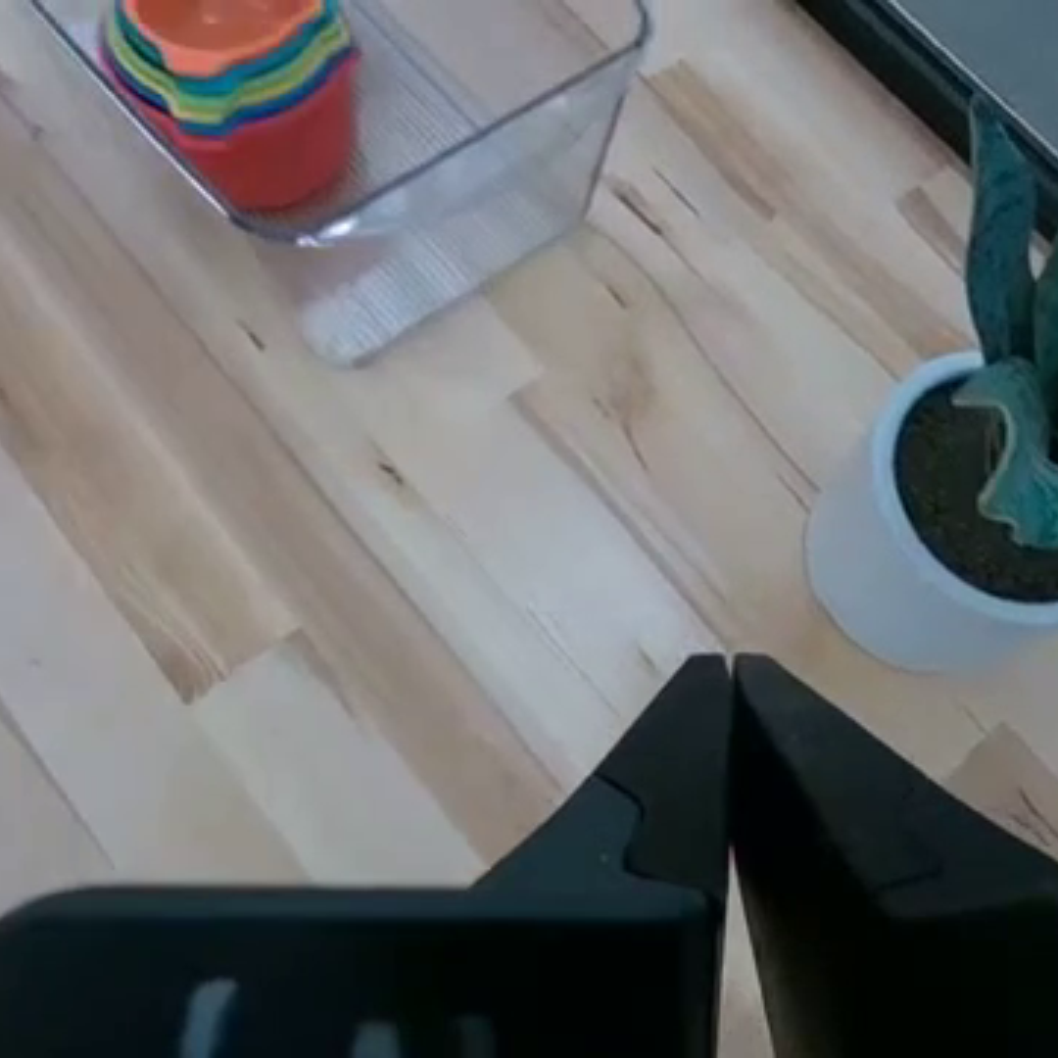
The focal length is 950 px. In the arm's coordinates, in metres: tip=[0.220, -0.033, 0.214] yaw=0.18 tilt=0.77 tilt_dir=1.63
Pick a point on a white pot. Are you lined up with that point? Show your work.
White pot: at (936, 627)
Going straight down, the gripper lands at: (600, 859)
Gap right in the image ≈ 0.106 m
Gap up in the image ≈ 0.070 m
Image right, in the arm's axes = (cos(yaw), sin(yaw)) = (cos(0.18), sin(0.18)) = (0.984, 0.179)
Image up, in the arm's axes = (-sin(yaw), cos(yaw)) = (-0.179, 0.984)
Move = gap right × image right + gap up × image up = 0.106 × (0.984, 0.179) + 0.070 × (-0.179, 0.984) = (0.092, 0.088) m
Target = tip + move = (0.220, -0.033) + (0.092, 0.088) = (0.312, 0.055) m
Length of the move = √(0.092² + 0.088²) = 0.127 m
Lined up (within 0.02 m)? 0.127 ≥ 0.02, so no
